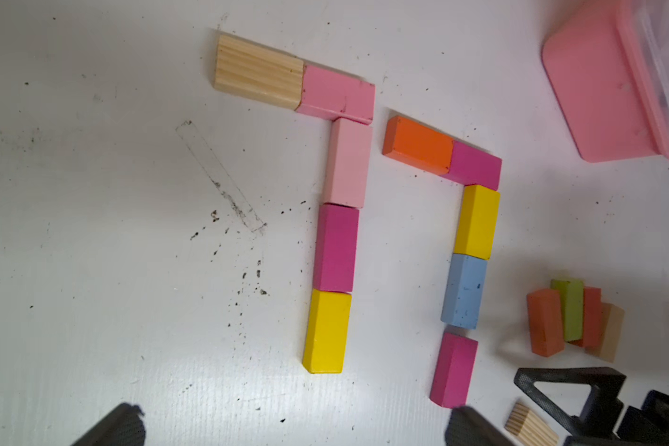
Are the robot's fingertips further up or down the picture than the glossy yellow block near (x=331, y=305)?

down

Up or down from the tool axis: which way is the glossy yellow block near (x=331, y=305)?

down

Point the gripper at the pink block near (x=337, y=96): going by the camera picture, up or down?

up

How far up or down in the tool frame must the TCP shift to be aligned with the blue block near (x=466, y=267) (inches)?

2.3 in down

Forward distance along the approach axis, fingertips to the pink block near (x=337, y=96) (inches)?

7.6 in

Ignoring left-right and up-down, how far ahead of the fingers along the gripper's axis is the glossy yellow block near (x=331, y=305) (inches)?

5.1 in

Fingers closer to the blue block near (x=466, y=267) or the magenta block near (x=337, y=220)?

the magenta block

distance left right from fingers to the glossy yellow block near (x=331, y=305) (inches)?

1.0 in to the right

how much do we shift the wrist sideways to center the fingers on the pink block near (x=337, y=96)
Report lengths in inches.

1.2 in to the right

